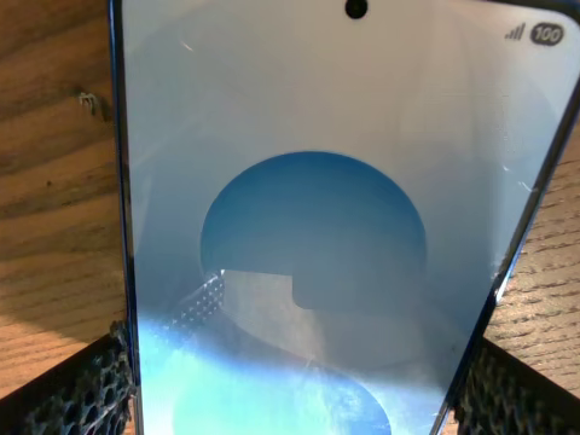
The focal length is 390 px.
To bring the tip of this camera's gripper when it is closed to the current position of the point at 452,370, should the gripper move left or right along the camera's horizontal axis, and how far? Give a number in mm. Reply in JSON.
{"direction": "right", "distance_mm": 37}

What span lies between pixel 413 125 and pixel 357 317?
42mm

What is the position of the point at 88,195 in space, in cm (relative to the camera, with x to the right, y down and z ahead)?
(-4.3, -0.5, 8.5)

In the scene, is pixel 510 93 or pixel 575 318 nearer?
pixel 510 93

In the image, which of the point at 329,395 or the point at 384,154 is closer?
the point at 384,154

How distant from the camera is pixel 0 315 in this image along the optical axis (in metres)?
0.100

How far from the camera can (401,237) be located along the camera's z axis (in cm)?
7.8

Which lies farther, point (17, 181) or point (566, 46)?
point (17, 181)

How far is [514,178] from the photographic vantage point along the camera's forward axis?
7.2 cm

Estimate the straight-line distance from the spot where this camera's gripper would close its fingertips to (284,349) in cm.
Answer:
0.7

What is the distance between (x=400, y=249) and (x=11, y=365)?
0.352 ft

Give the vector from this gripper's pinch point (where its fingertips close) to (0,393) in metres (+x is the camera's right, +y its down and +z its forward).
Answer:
(-0.083, 0.016, 0.016)

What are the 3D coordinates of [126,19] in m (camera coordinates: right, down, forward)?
(-0.027, -0.032, 0.064)

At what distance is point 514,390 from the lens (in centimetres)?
7.4

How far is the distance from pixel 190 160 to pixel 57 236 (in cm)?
4.1

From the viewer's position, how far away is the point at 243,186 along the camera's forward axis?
0.076m

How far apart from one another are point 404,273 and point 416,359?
0.074ft

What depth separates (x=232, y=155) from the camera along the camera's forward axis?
0.073 meters

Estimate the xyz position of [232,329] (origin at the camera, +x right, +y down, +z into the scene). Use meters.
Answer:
(-0.013, 0.025, 0.087)

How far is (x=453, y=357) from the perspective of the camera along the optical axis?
8.8cm

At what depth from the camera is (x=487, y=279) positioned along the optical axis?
8.1 centimetres

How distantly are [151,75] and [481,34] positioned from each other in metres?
0.056

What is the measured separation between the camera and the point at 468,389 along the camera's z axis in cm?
9.3

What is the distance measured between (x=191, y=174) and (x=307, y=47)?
31 millimetres
